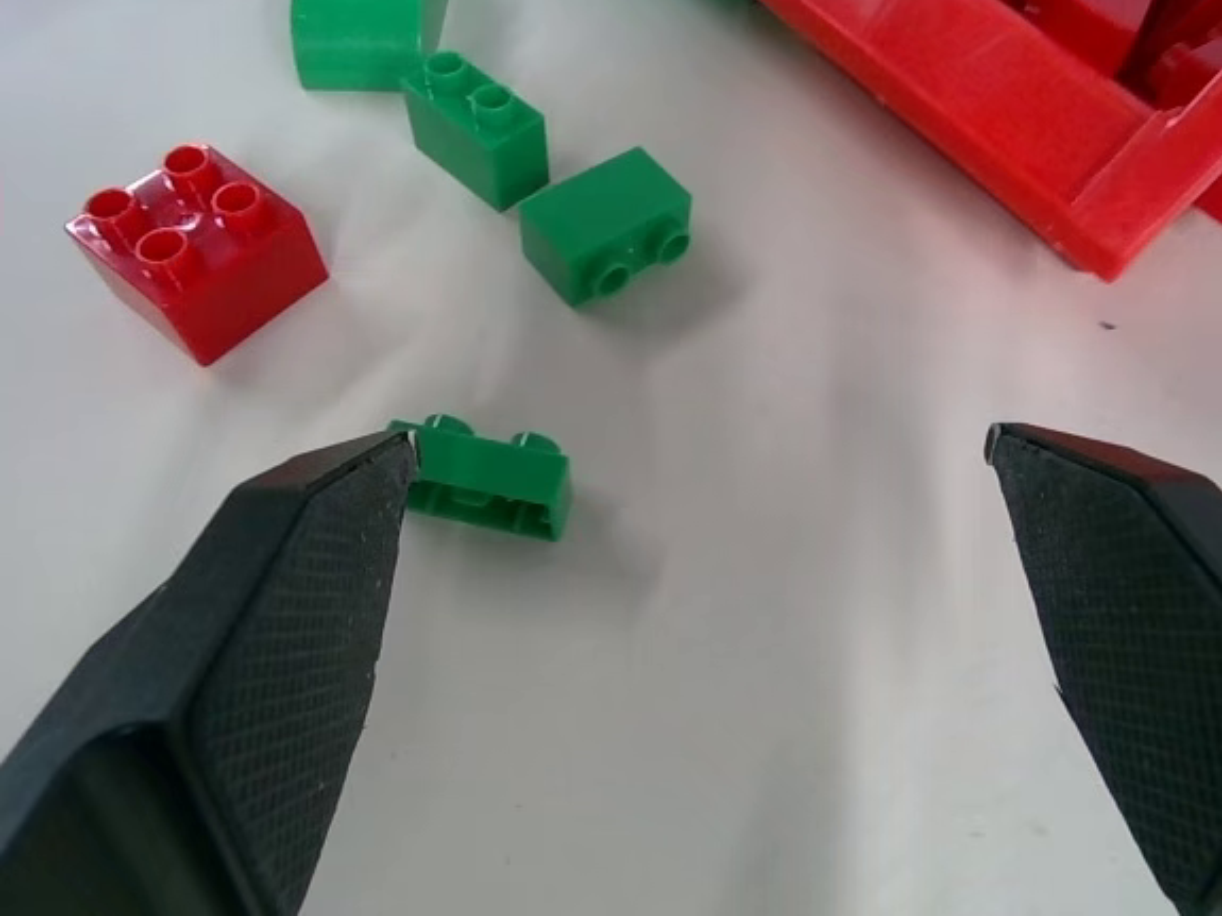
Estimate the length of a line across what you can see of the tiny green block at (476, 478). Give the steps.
True size ≈ 1.6 cm
Opposite edges: (468, 523), (485, 435)
Size in the image = √((485 − 468)² + (523 − 435)²) = 90 px
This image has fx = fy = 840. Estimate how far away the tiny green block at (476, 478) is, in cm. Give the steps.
Depth = focal length × true size / size in the image = 840 × 1.6 / 90 = 14.9 cm
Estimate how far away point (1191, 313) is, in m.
0.188
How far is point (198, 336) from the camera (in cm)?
16.7
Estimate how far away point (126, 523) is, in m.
0.153
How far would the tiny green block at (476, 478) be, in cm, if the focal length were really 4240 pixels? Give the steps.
Depth = focal length × true size / size in the image = 4240 × 1.6 / 90 = 75.4 cm
